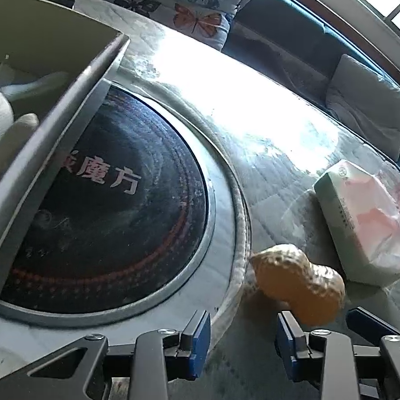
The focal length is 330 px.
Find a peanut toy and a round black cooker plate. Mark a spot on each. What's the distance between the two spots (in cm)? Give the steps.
Peanut toy: at (298, 281), depth ≈ 21.2 cm
Round black cooker plate: at (136, 210), depth ≈ 21.8 cm
Offset in the image plane ≈ 12.0 cm
Depth offset = 21.8 − 21.2 = 0.6 cm
Total distance = √(offset in the image plane² + depth offset²) = √(12.0² + 0.6²) = 12.0 cm
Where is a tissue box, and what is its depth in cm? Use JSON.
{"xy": [367, 224], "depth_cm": 29.5}
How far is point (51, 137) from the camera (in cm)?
12.3
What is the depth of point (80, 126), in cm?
19.6
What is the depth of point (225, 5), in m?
1.223
